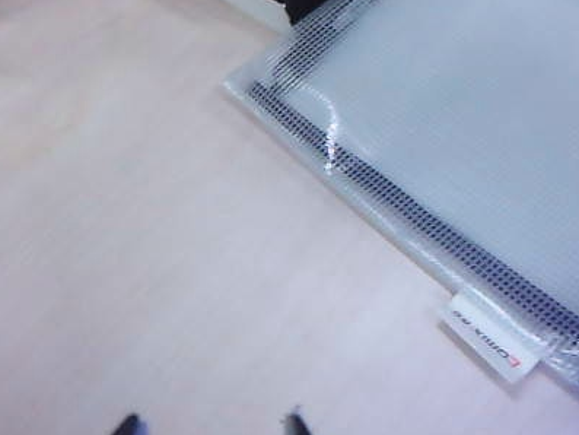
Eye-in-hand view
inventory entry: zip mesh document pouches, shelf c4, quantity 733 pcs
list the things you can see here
mesh pouch, white tag, pale tabletop, dark gripper tips, something black at the top
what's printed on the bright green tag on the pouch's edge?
the tag is white, not green; the print looks like a brand name
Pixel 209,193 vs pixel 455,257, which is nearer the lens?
pixel 455,257
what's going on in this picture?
a clear mesh pouch with a small white tag on its edge is lying on a pale surface, with two dark tips poking in at the bottom.
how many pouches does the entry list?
733 pcs
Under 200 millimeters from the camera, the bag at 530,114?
no
